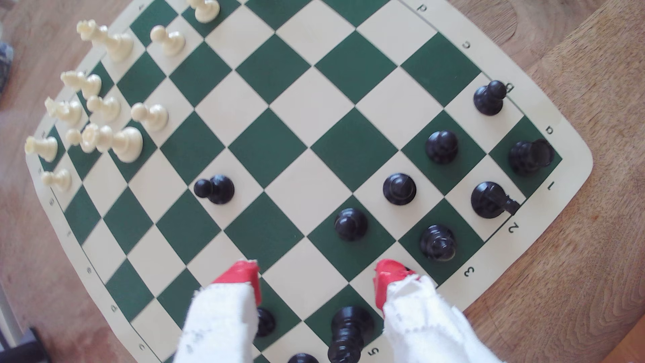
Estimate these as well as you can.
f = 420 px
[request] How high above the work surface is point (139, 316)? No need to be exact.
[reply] 0 mm.
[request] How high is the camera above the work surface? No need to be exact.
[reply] 238 mm.
